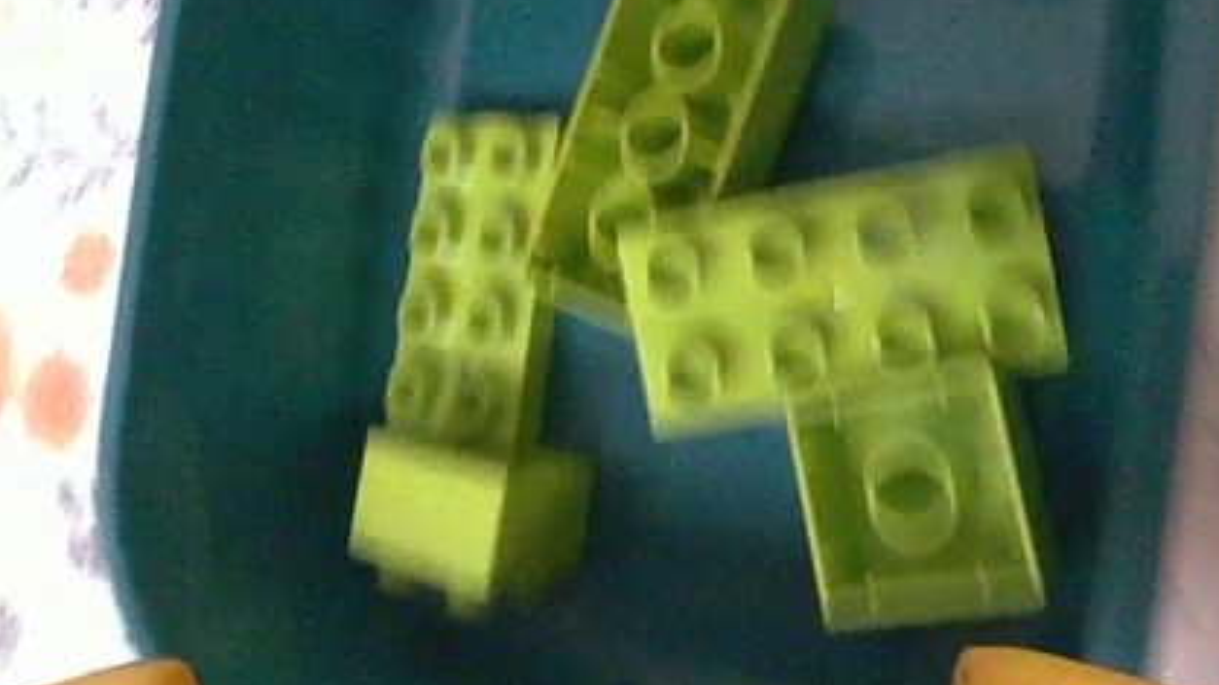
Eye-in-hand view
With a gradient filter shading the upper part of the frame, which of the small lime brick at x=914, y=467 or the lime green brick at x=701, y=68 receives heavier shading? The lime green brick
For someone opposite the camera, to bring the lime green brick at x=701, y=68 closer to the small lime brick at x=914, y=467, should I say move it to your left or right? Left
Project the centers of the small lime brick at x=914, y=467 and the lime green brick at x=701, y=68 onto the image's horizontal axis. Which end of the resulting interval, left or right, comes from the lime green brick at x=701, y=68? Left
